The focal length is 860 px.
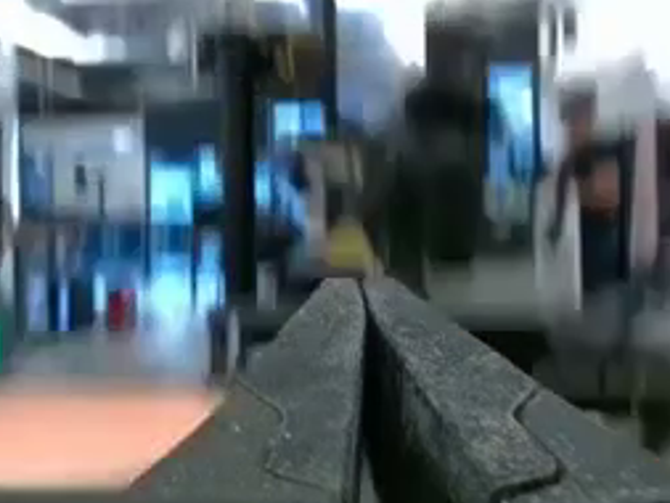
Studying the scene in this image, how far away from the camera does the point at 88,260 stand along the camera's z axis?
5153 millimetres

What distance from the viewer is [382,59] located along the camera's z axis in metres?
1.266

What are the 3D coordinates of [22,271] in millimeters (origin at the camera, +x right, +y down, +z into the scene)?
(-1892, 118, 5114)

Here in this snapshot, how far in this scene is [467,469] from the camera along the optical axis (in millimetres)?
67

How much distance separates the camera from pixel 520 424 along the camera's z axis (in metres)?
0.070

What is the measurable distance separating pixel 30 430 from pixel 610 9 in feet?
16.243

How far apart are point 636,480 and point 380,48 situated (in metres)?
1.228

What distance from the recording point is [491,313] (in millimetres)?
1088

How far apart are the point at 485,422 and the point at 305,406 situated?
0.57 inches

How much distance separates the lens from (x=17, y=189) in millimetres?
5097

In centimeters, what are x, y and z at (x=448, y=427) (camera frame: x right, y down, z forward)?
(0.9, 1.4, 7.1)

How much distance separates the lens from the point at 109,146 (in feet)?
16.901

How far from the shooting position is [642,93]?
16.095 ft

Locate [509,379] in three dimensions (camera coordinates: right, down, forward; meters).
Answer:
(0.016, 0.011, 0.079)

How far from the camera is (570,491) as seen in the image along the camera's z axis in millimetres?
60
